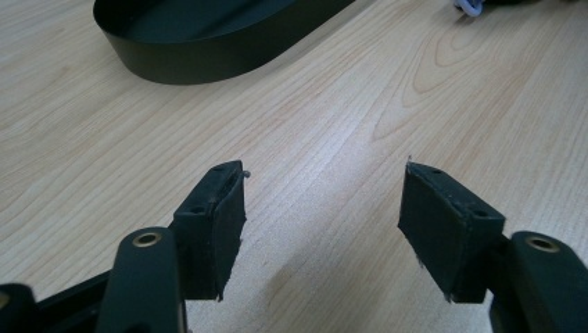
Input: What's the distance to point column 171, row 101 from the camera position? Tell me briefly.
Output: About 192mm.
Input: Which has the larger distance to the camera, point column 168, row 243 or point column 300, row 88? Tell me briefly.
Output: I'd go with point column 300, row 88.
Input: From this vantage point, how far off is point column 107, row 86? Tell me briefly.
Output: 208mm or so.
